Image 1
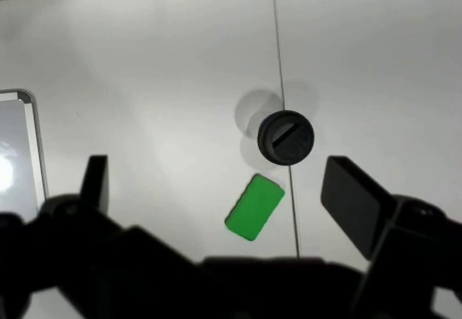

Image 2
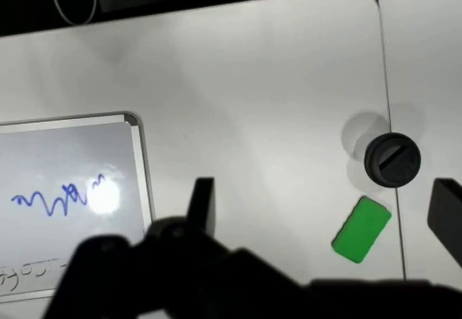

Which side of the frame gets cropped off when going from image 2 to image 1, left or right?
Left.
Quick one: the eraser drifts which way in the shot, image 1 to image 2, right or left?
Right.
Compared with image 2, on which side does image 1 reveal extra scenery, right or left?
Right.
